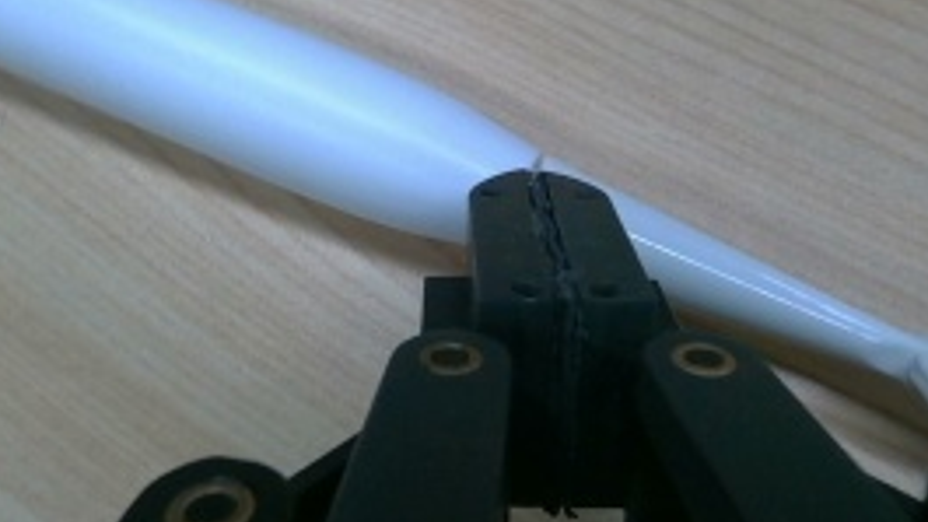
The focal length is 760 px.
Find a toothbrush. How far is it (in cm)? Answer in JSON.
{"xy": [236, 85], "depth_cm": 12.2}
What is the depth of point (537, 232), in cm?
8.7
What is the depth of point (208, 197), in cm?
13.3
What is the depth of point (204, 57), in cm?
12.3
